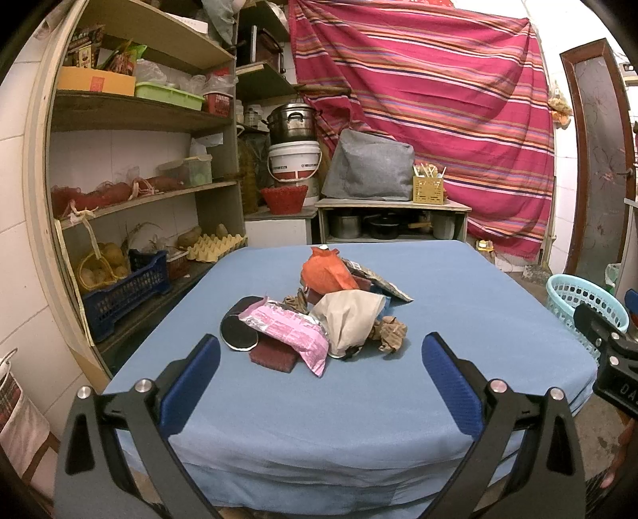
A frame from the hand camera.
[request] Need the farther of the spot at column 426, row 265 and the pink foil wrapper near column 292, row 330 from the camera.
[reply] The spot at column 426, row 265 is deeper.
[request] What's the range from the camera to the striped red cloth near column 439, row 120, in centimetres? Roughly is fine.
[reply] The striped red cloth near column 439, row 120 sits about 120 centimetres away.
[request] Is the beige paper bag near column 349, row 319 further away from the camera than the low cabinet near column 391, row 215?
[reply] Nope
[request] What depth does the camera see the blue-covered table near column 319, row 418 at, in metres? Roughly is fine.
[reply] The blue-covered table near column 319, row 418 sits about 0.21 metres away.
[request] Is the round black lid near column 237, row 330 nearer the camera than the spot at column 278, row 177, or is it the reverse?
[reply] The round black lid near column 237, row 330 sits closer.
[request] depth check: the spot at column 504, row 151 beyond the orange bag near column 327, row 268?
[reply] Yep
